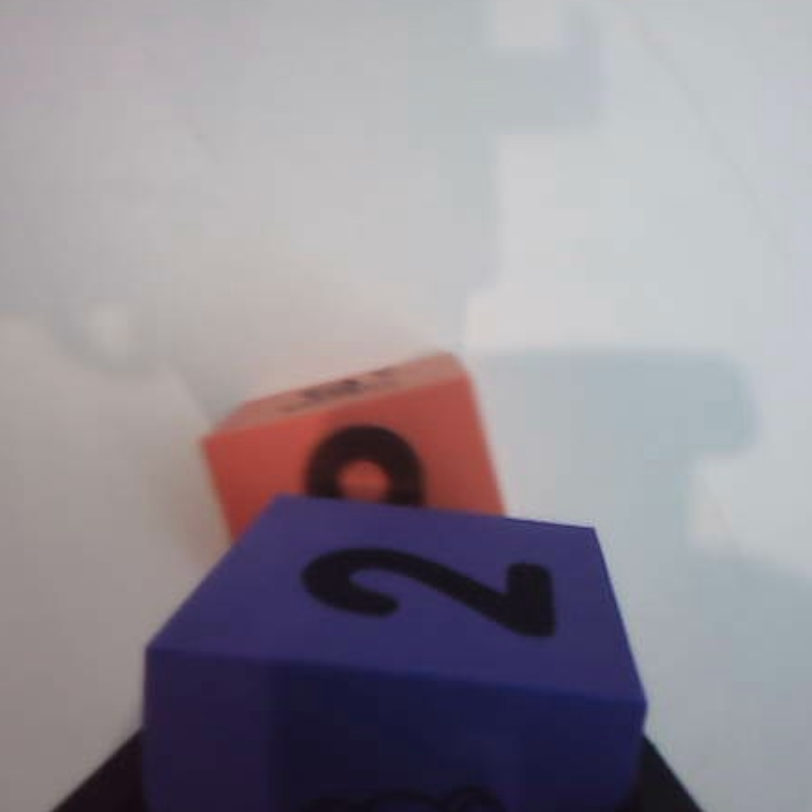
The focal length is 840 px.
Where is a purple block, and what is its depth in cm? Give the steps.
Position in the image: (386, 681)
Edges: (146, 677), (635, 677)
Span in the image = 635 - 146 = 489 px
Actual span ≈ 5.0 cm
Depth = focal length * actual span / span in the image = 840 * 5.0 / 489 = 8.6 cm
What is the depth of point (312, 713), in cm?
8.4
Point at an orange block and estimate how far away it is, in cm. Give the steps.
Position in the image: (386, 434)
Edges: (220, 496), (483, 429)
Span in the image = sqrt((483 - 220)^2 + (496 - 429)^2) = 271 px
Actual span ≈ 4.8 cm
Depth = focal length * actual span / span in the image = 840 * 4.8 / 271 = 14.9 cm
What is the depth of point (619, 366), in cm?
20.3
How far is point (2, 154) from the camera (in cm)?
18.4
